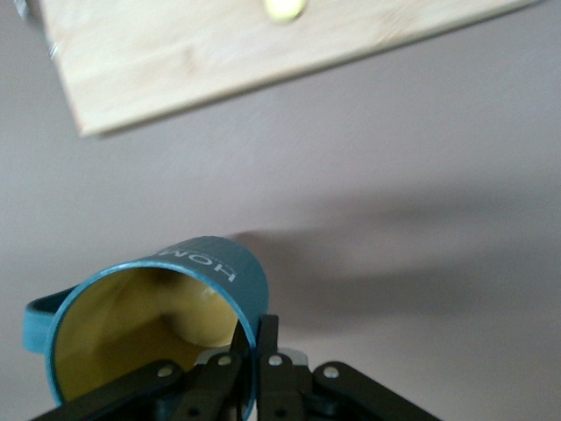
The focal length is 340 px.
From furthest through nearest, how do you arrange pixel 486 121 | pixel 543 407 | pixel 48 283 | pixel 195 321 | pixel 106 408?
1. pixel 48 283
2. pixel 543 407
3. pixel 486 121
4. pixel 195 321
5. pixel 106 408

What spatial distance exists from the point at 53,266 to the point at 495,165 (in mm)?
363

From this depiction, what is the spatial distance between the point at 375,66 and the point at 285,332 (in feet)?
0.696

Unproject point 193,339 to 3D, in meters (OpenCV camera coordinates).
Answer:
(-0.055, 0.079, 0.209)

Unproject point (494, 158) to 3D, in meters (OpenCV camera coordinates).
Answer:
(0.146, -0.037, 0.232)

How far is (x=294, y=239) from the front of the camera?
0.858 ft

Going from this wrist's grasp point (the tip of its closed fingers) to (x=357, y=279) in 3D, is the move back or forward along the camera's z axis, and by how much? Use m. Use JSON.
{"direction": "forward", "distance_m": 0.095}

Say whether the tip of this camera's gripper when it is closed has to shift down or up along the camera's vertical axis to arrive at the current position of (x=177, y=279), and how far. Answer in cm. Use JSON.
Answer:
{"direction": "up", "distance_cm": 1.9}

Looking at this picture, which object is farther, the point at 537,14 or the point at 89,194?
the point at 89,194

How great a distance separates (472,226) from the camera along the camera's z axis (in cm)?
24.1

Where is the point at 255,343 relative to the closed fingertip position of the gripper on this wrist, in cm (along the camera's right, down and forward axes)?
(0.0, -0.8, -3.1)

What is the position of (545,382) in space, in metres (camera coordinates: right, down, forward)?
(0.195, 0.127, 0.250)

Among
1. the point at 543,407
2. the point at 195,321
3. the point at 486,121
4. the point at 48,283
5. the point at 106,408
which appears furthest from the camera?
the point at 48,283

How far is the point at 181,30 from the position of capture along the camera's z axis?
0.234 metres

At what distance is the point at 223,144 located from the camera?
258 mm

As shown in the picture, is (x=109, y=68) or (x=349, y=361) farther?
(x=349, y=361)

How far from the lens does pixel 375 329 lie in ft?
0.860

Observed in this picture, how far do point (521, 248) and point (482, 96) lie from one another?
11.1 cm

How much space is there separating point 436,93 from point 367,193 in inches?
3.24

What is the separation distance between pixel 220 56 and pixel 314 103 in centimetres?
7.3

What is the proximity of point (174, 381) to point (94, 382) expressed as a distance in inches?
2.56

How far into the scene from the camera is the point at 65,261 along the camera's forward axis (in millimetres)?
292

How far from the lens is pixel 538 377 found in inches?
9.84

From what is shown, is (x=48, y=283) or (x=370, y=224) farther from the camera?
(x=48, y=283)

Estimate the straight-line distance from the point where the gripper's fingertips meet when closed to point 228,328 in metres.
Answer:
0.053

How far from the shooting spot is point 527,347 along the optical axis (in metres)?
0.248

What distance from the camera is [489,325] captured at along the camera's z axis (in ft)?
0.817
